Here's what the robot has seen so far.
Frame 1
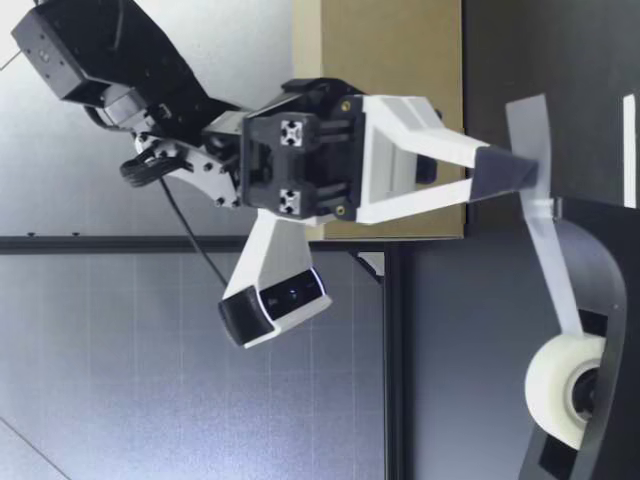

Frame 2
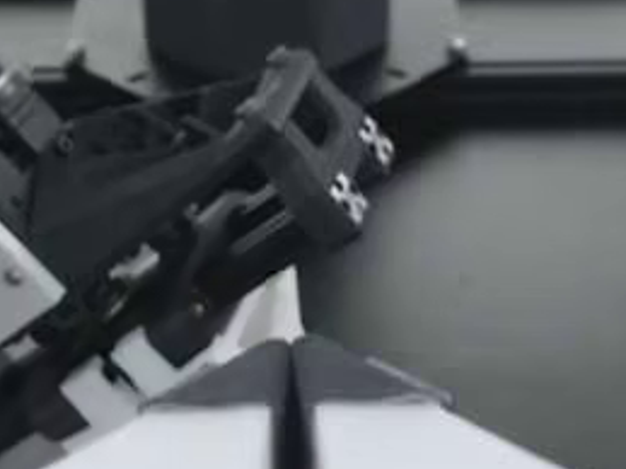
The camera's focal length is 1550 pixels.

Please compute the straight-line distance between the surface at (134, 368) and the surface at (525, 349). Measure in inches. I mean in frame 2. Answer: 10.0
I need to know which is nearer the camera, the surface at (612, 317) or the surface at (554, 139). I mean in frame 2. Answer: surface at (612, 317)
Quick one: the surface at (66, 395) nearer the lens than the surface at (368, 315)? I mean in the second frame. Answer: Yes.
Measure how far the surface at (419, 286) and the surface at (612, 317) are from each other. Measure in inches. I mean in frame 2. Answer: 3.1
